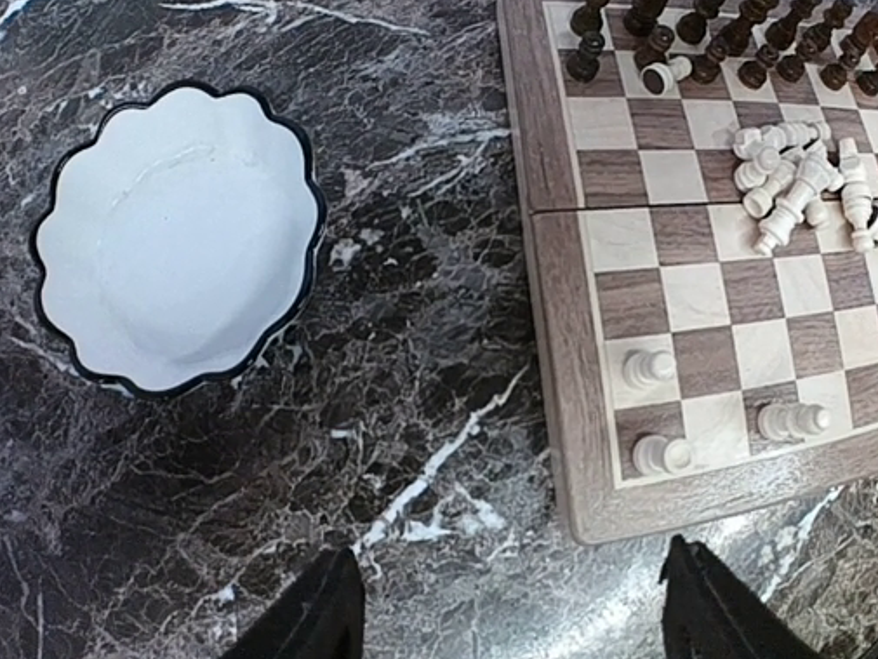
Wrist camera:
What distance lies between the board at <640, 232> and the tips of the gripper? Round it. 0.19 meters
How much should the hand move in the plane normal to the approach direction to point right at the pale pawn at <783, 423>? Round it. right 0.12 meters, down 0.07 meters
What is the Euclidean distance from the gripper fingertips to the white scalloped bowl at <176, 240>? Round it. 0.23 meters
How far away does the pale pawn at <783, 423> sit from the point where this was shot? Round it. 0.23 meters
